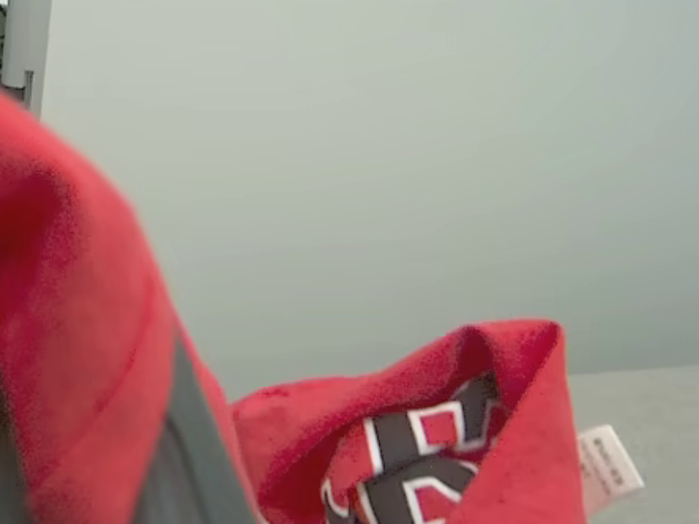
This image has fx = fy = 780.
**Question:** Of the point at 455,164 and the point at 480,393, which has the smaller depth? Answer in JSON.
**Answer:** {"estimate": "point at 480,393"}

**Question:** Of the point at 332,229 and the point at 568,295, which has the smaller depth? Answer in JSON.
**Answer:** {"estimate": "point at 332,229"}

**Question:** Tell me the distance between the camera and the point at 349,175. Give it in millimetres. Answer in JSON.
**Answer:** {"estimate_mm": 824}

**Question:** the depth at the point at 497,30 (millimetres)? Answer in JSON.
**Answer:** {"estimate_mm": 853}

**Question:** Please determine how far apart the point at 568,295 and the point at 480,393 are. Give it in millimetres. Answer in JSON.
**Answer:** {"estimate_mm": 844}

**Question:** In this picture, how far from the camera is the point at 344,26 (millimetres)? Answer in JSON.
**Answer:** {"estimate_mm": 745}

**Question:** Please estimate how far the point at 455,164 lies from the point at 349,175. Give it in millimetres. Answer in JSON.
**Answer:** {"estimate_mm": 134}

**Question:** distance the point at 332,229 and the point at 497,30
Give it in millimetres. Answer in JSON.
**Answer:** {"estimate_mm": 261}

